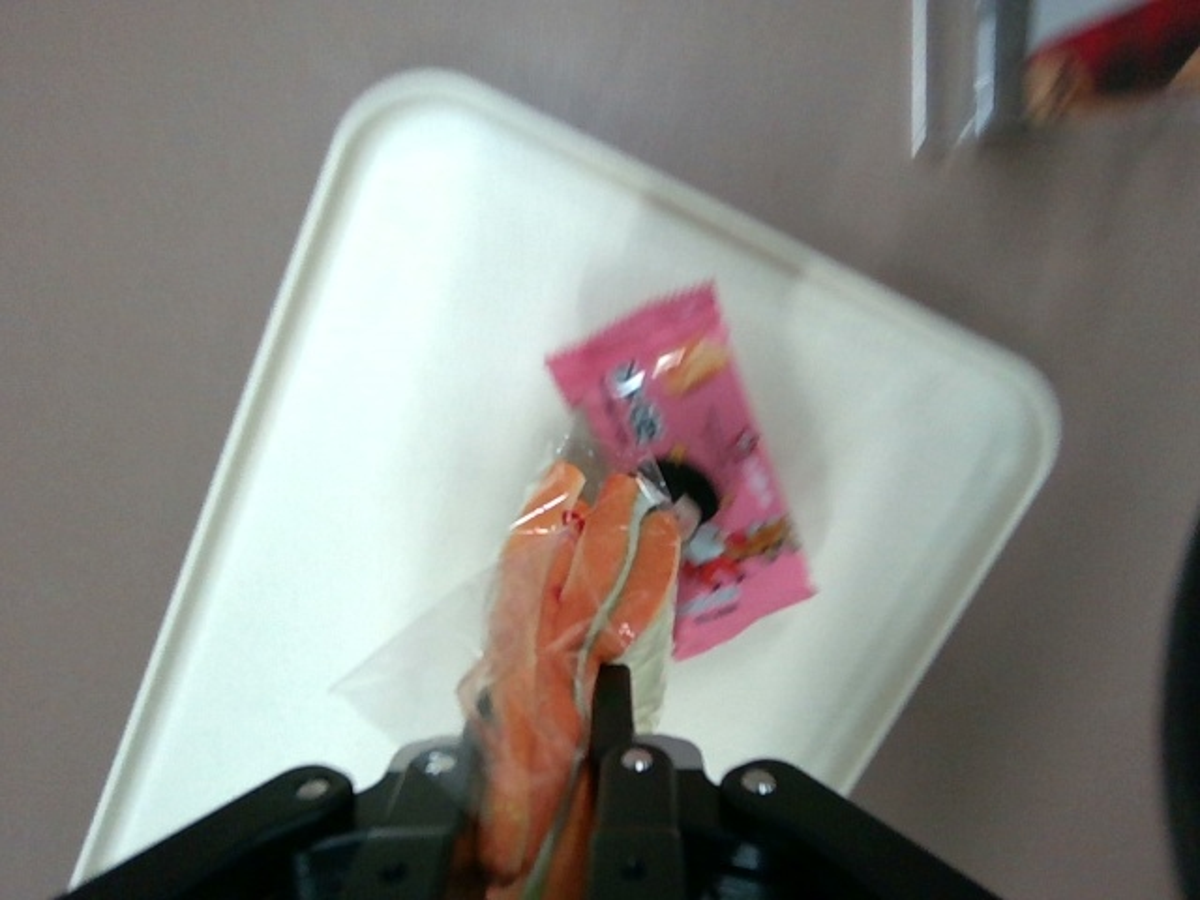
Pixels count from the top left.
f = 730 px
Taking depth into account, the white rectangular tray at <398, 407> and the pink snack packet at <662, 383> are 3.8 in apart.
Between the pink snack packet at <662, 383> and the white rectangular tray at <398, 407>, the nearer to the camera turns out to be the pink snack packet.
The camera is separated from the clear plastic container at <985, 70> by 9.0 in.
